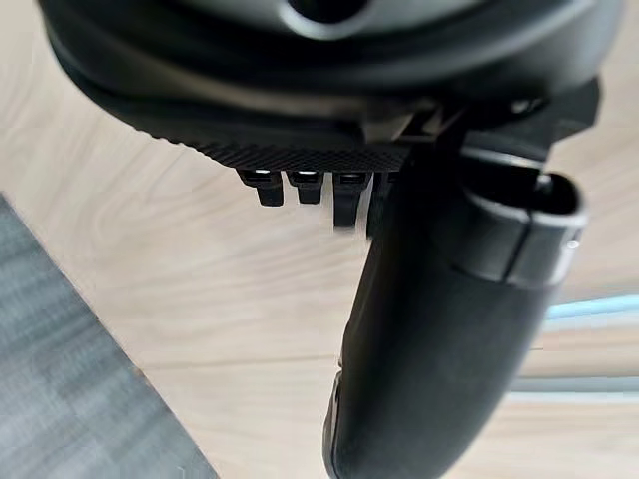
If you measured from the camera, would the point at (354, 440) or the point at (398, 402) be closer? Tell me briefly.
That would be the point at (398, 402).
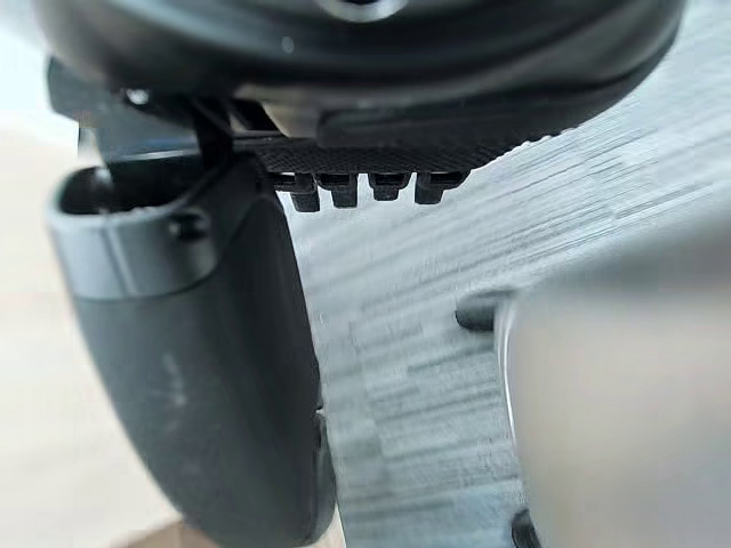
If you measured from the camera, would the point at (201, 416) or the point at (404, 178) be closer? Tell me briefly.
That would be the point at (201, 416).
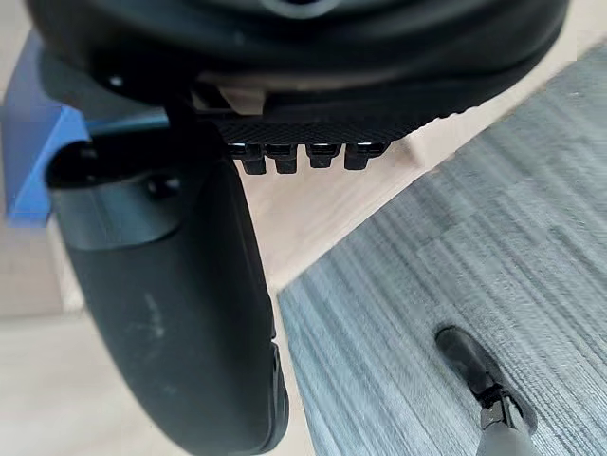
If you measured from the camera, would the point at (514, 245) or the point at (32, 424) be closer? Tell me briefly.
That would be the point at (32, 424).
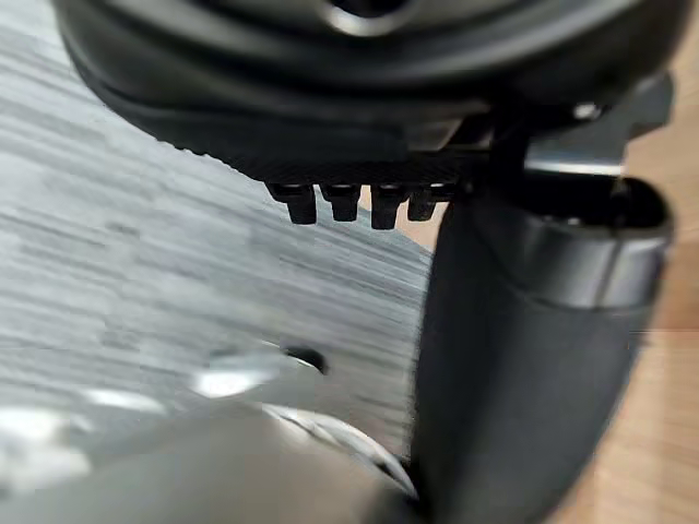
If you measured from the camera, would the point at (544, 466) or the point at (211, 366) be closer? Tell me briefly.
That would be the point at (544, 466).
